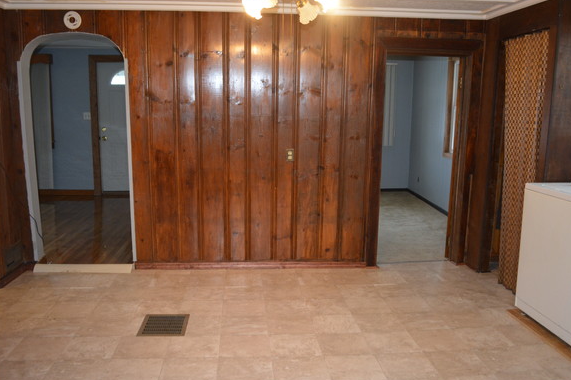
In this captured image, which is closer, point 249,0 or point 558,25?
point 249,0

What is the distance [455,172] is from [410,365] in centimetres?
244

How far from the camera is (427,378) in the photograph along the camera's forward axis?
107 inches

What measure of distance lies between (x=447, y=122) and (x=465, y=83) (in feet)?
7.75

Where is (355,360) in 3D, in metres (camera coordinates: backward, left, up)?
(-2.91, -0.45, -1.09)

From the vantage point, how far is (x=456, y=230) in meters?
4.68

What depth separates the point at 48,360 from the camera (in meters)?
2.92

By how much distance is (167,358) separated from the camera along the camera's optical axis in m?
2.95

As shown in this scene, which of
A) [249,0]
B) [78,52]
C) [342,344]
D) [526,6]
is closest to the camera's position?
[249,0]

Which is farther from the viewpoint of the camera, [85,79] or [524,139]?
[85,79]

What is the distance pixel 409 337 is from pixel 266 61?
2.70 m

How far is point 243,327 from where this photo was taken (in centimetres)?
335

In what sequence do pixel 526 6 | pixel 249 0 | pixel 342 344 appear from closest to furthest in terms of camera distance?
pixel 249 0 → pixel 342 344 → pixel 526 6

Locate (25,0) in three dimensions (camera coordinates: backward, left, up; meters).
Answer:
(-4.01, 2.25, 1.64)

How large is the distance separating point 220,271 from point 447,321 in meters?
2.13

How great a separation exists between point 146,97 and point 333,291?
8.11 feet

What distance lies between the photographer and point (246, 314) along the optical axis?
3555 millimetres

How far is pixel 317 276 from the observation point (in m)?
4.35

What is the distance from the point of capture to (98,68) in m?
7.50

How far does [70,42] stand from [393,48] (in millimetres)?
5049

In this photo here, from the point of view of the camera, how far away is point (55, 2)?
13.3 feet

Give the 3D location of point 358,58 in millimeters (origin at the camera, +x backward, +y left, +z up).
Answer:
(-4336, -697, 1255)
